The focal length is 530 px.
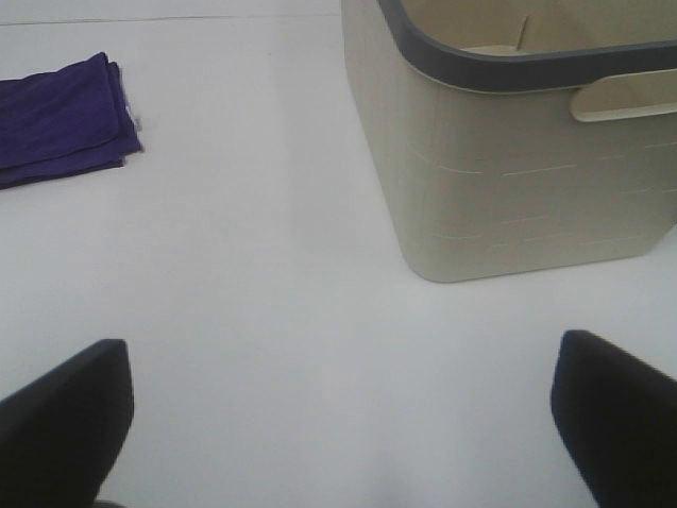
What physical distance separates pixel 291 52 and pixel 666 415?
2.017ft

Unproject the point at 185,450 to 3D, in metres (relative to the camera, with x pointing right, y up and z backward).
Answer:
(-0.098, -0.125, -0.347)

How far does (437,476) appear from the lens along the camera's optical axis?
33.9 centimetres

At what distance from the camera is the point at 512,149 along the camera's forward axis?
11.94 inches

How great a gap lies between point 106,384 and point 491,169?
0.855 ft

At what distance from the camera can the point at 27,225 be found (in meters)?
0.459

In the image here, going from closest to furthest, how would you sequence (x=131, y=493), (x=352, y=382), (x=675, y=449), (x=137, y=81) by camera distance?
(x=675, y=449) → (x=131, y=493) → (x=352, y=382) → (x=137, y=81)

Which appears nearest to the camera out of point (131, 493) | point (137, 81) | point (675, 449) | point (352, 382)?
point (675, 449)

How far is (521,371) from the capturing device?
1.257 feet

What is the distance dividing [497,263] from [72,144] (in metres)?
0.405

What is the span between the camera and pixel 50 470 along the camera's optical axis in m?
0.090

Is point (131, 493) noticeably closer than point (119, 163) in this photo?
Yes

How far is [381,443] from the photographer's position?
351mm

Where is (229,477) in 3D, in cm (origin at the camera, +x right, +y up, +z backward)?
(-6.8, -13.9, -33.8)

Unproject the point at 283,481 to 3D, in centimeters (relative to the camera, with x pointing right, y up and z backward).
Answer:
(-3.4, -14.1, -33.6)

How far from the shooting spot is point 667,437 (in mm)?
84

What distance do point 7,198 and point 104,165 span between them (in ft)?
0.280

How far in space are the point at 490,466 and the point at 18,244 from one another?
1.317 feet

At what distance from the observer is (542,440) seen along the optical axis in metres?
0.353

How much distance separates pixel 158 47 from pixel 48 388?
624 mm

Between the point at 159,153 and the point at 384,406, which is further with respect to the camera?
the point at 159,153

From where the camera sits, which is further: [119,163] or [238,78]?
[238,78]

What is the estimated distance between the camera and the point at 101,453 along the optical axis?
0.107 m
